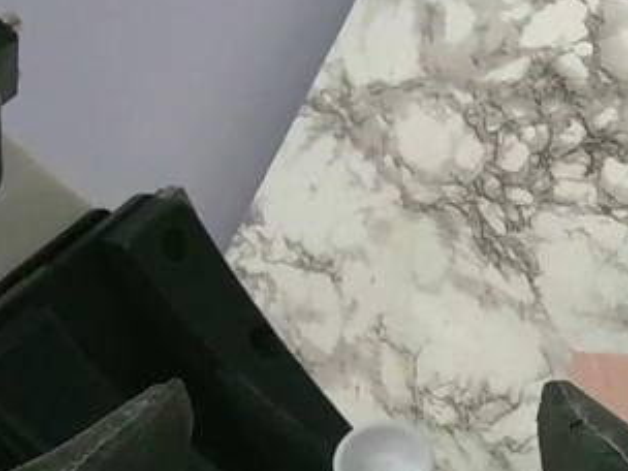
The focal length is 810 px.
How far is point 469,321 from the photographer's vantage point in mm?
509

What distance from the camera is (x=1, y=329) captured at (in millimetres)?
177

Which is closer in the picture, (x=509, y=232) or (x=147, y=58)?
(x=509, y=232)

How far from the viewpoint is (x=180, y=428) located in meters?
0.14

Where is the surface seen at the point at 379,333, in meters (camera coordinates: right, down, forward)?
(0.047, 0.070, 0.573)

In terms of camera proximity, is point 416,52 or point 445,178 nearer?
point 445,178

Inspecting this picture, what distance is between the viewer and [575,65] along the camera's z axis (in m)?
0.52

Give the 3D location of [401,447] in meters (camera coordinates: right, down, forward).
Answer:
(0.018, 0.044, 0.166)

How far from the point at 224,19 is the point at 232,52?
3.1 cm

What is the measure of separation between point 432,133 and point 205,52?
0.872 ft

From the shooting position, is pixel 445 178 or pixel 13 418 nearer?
pixel 13 418

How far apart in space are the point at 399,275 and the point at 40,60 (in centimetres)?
36.3

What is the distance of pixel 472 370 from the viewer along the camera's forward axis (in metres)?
0.49

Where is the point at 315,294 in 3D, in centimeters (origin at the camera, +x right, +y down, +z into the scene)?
(0.2, 4.8, 65.2)

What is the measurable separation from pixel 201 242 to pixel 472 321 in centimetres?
33.5

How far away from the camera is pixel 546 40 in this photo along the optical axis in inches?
21.70

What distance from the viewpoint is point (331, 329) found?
0.62 m

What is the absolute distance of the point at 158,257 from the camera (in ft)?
0.64

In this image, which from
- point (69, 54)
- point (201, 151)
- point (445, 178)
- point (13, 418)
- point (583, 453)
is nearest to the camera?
point (583, 453)

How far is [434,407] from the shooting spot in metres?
0.50

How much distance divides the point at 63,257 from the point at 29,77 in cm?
56.7

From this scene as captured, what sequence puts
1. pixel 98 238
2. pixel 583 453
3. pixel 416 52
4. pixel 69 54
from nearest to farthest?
1. pixel 583 453
2. pixel 98 238
3. pixel 416 52
4. pixel 69 54

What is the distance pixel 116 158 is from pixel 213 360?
59.7 cm
